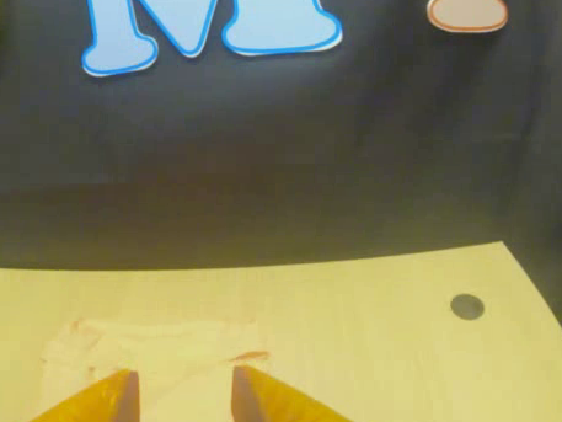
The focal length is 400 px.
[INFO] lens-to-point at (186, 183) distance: 57.2 cm
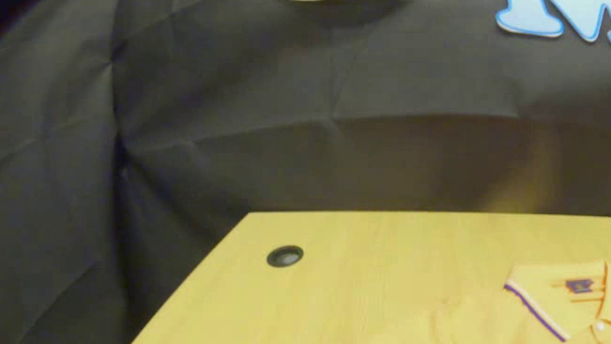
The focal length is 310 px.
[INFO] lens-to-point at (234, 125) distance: 61.8 cm
